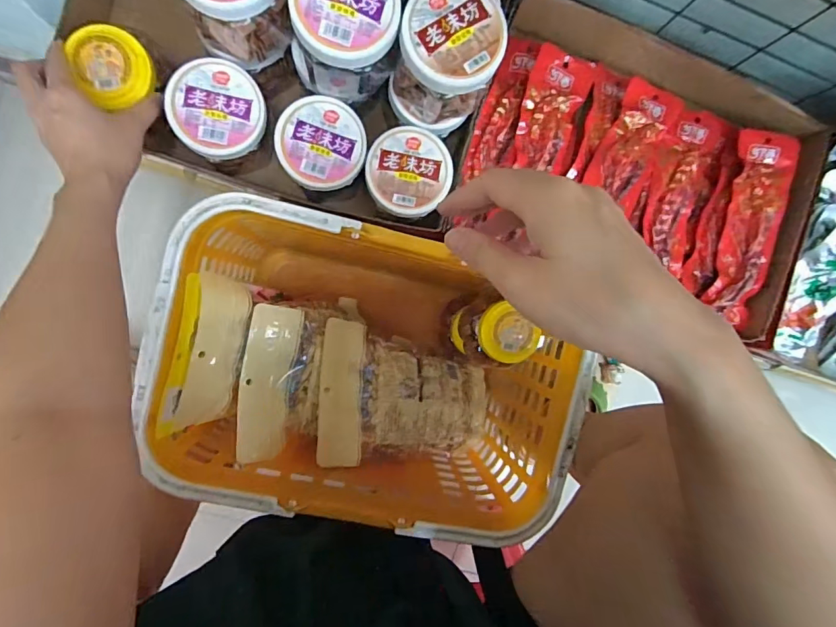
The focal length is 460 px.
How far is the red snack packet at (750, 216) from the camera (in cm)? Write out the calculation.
Edge pixels: (777, 132), (733, 326)
Physical size ≈ 24.6 cm
Size in the image = sqrt((777 - 733)^2 + (326 - 132)^2) = 199 px
Depth = focal length * physical size / size in the image = 460 * 24.6 / 199 = 56.9 cm
